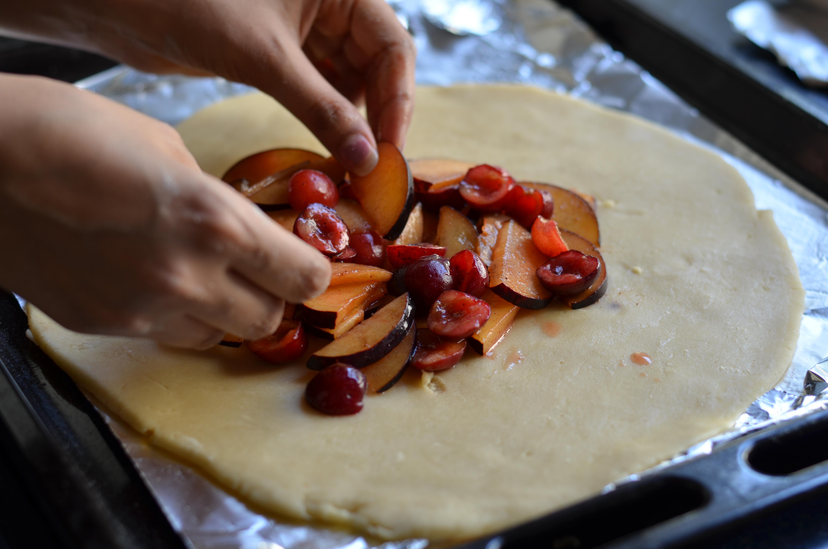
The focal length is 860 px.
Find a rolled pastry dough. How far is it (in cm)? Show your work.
Location: (528, 381)
Edges: (128, 422), (789, 259)
Size in the image = sqrt((789 - 128)^2 + (422 - 259)^2) = 681 px
True size: about 23.6 cm
Distance = focal length * true size / size in the image = 860 * 23.6 / 681 = 29.8 cm
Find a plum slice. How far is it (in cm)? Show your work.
Location: (277, 175)
Edges: (225, 181), (338, 162)
Size in the image = sqrt((338 - 225)^2 + (181 - 162)^2) = 115 px
True size: about 4.8 cm
Distance = focal length * true size / size in the image = 860 * 4.8 / 115 = 35.9 cm
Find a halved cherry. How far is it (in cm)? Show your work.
Location: (569, 273)
Edges: (538, 279), (600, 265)
Size in the image = sqrt((600 - 538)^2 + (279 - 265)^2) = 64 px
True size: about 2.4 cm
Distance = focal length * true size / size in the image = 860 * 2.4 / 64 = 32.2 cm
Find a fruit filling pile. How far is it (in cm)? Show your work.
Location: (417, 262)
Edges: (222, 342), (599, 242)
Size in the image = sqrt((599 - 222)^2 + (342 - 242)^2) = 390 px
True size: about 14.6 cm
Distance = focal length * true size / size in the image = 860 * 14.6 / 390 = 32.2 cm
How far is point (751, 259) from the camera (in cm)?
34.8
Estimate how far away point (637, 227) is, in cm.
36.5
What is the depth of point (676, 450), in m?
0.278
